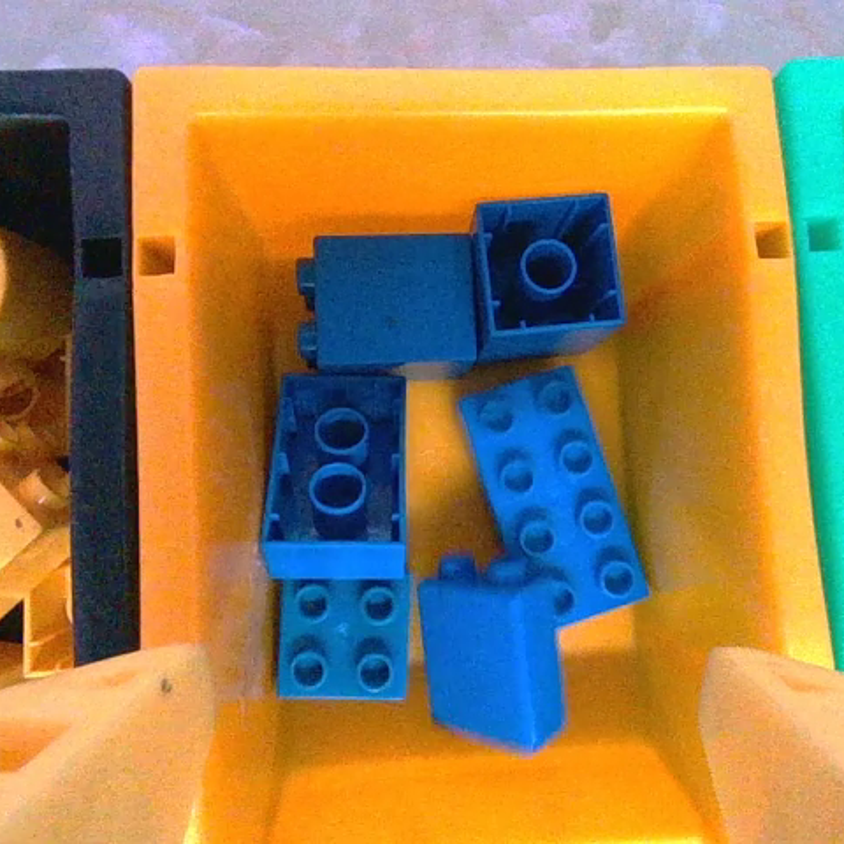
[request] If a cursor moved straight across the picture from left to right, would it pass the blue lego at (547, 482) before the blue brick at (333, 526)?
[A] no [B] yes
[reply] [A] no
[request] If a divider is placed between the blue brick at (333, 526) and the blue lego at (547, 482), on which side of it in the image does the blue lego at (547, 482) end up, left or right?
[A] right [B] left
[reply] [A] right
